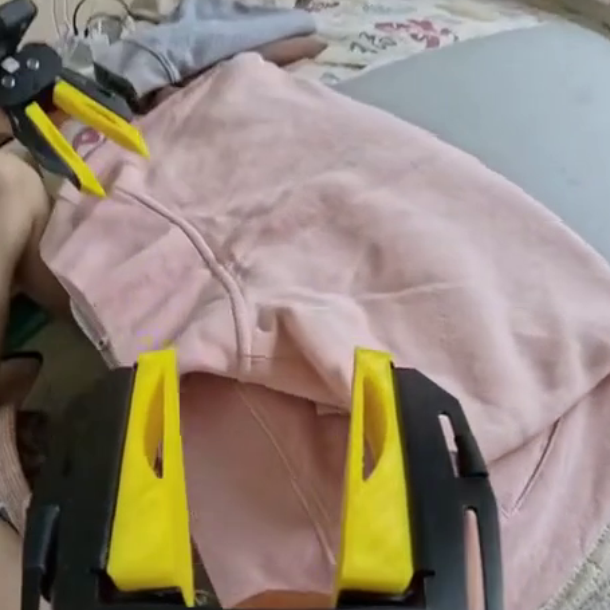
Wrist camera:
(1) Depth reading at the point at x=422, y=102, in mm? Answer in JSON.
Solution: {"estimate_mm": 489}
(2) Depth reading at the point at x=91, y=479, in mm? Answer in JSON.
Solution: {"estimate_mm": 66}
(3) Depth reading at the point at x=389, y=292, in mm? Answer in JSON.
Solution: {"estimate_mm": 299}
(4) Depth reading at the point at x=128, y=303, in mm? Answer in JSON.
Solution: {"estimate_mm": 322}
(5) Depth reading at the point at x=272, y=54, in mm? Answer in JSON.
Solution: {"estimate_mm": 641}
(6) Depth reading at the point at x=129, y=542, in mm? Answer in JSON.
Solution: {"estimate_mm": 56}
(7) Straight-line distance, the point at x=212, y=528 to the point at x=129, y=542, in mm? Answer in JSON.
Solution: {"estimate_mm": 189}
